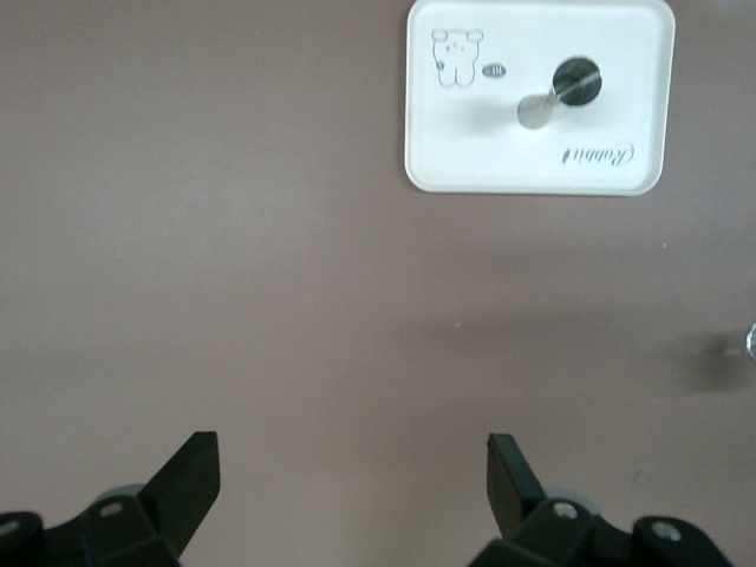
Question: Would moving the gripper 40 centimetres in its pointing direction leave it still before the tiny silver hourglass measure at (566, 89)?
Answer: no

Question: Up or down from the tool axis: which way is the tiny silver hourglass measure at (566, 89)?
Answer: up

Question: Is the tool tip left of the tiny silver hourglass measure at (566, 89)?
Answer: yes

